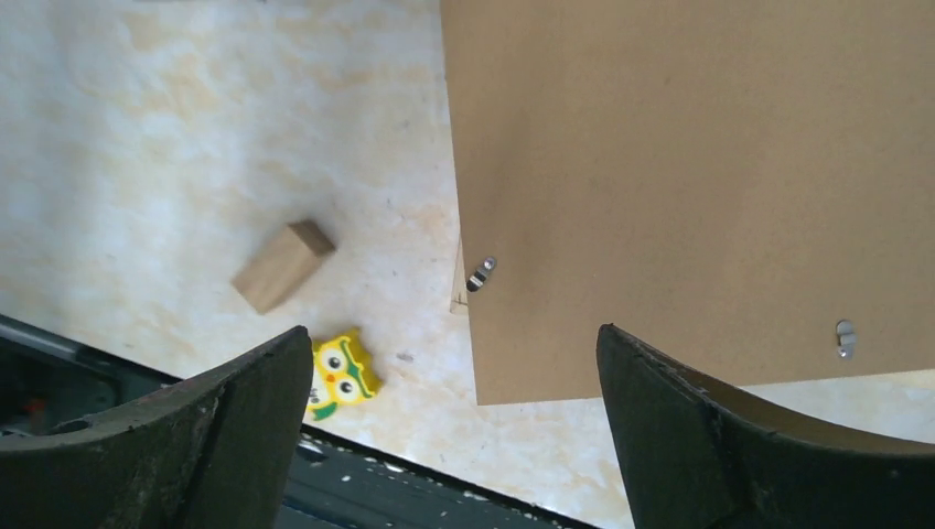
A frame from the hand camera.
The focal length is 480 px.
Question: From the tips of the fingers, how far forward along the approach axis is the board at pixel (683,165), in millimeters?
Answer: Estimated 131 millimeters.

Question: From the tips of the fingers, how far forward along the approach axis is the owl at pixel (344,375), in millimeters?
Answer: Estimated 74 millimeters.

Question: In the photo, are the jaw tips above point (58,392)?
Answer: Yes.

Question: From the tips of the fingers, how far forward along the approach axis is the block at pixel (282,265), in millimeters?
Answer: Estimated 117 millimeters.

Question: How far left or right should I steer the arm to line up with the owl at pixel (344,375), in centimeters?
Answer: My estimate is 8.0 centimeters left.

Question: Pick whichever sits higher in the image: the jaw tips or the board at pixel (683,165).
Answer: The board at pixel (683,165) is higher in the image.

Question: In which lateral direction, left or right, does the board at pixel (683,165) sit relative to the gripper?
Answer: My answer: right.

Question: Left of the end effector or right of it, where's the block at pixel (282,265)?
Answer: For the block at pixel (282,265), it's left.

